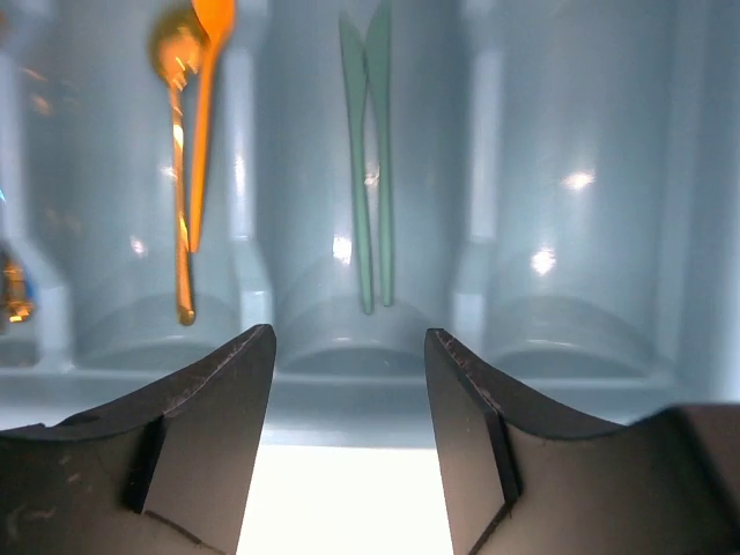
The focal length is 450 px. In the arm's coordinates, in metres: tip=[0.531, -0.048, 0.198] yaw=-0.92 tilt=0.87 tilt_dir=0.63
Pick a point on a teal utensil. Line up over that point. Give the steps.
Teal utensil: pixel (353, 54)
Going straight down, the gripper lands at: (352, 306)
Offset right in the picture ~ 0.001 m
Offset up in the picture ~ 0.154 m
Picture right, in the arm's axes = (cos(yaw), sin(yaw)) = (cos(-0.92), sin(-0.92)) = (0.606, -0.796)
Picture up, in the arm's axes = (-sin(yaw), cos(yaw)) = (0.796, 0.606)
Move = offset right * picture right + offset up * picture up = 0.001 * (0.606, -0.796) + 0.154 * (0.796, 0.606) = (0.123, 0.093) m
Target = tip + move = (0.531, -0.048) + (0.123, 0.093) = (0.654, 0.045) m
Distance to move = sqrt(0.123**2 + 0.093**2) = 0.154 m
Lined up before moving (within 0.02 m)? 0.154 >= 0.02, so no
